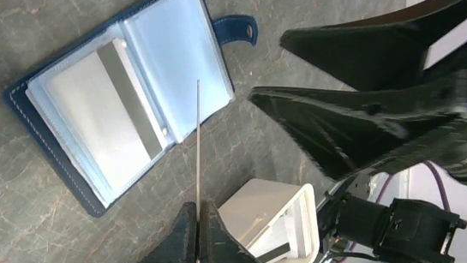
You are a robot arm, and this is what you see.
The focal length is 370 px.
[request] What gripper opening do I need for the wallet in mm? Roughly is fine. Digits only.
[reply] 99
[request] Looking at this photo, what's the depth of the wallet in mm? Roughly is fine. Digits only.
[reply] 231
